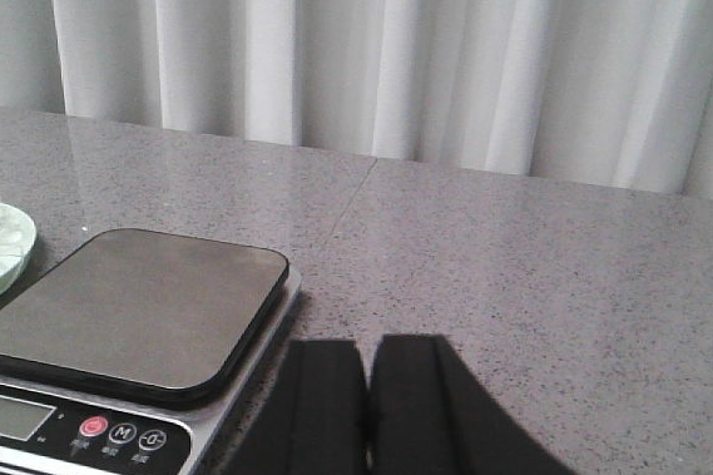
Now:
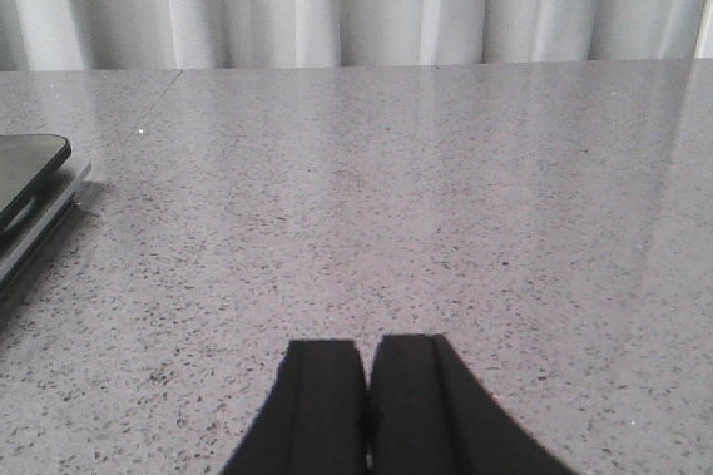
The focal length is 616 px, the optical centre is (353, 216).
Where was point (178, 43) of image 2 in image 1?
[378, 133]
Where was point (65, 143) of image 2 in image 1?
[286, 263]
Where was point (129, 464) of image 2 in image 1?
out of view
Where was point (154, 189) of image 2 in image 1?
[349, 311]
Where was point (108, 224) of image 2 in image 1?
hidden
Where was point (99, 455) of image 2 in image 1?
out of view
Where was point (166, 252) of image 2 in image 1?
hidden
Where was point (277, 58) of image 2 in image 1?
[467, 158]
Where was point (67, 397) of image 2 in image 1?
out of view
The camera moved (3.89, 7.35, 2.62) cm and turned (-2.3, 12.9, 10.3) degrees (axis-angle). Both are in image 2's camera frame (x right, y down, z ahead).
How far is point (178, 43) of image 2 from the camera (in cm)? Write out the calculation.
Same point in image 1: (378, 133)
Lens distortion: small
Corrected for the turn = (378, 133) rotated by (2.3, -12.9, -10.3) degrees = (220, 115)
Disparity in y = 115 - 43 = 72 px
Pixels from centre = 115 - 216 = -101 px
Depth = (focal length × move down - pixels from centre × move ahead) / disparity = (616 × 7.35 - (-101) × 2.62) / 72 = (4527.6 - (-264.62)) / 72 = 4792.22 / 72 = 66.6 cm
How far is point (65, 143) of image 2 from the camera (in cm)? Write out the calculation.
Same point in image 1: (286, 263)
Lens distortion: small
Corrected for the turn = (286, 263) rotated by (2.3, -12.9, -10.3) degrees = (149, 265)
Disparity in y = 265 - 143 = 122 px
Pixels from centre = 265 - 216 = 49 px
Depth = (focal length × move down - pixels from centre × move ahead) / disparity = (616 × 7.35 - 49 × 2.62) / 122 = (4527.6 - 128.38) / 122 = 4399.22 / 122 = 36.1 cm
